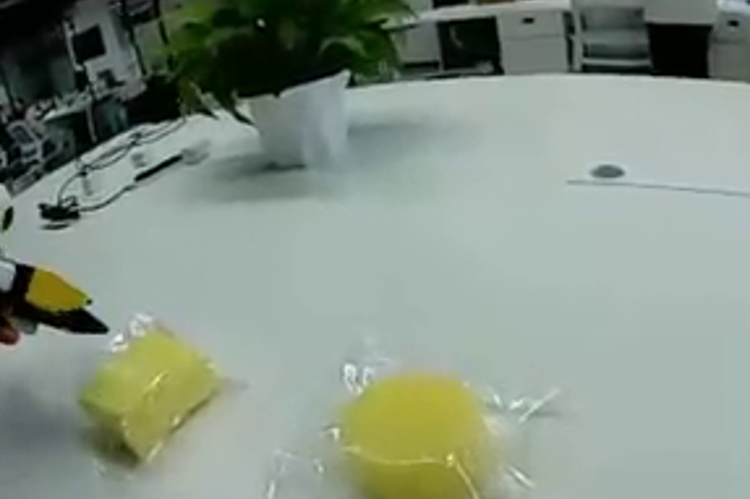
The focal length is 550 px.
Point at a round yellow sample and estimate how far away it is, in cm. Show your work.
Position in the image: (414, 437)
Edge pixels: (350, 466), (484, 421)
Apparent span = sqrt((484 - 350)^2 + (466 - 421)^2) = 141 px
Real span: about 7.3 cm
Depth = focal length * real span / apparent span = 550 * 7.3 / 141 = 28.5 cm
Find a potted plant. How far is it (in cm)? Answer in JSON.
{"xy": [244, 71], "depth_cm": 69.9}
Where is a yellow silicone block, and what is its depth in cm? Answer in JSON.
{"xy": [152, 385], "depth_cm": 35.3}
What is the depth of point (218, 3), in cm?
64.5
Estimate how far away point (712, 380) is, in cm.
31.6
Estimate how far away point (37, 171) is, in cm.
446.3
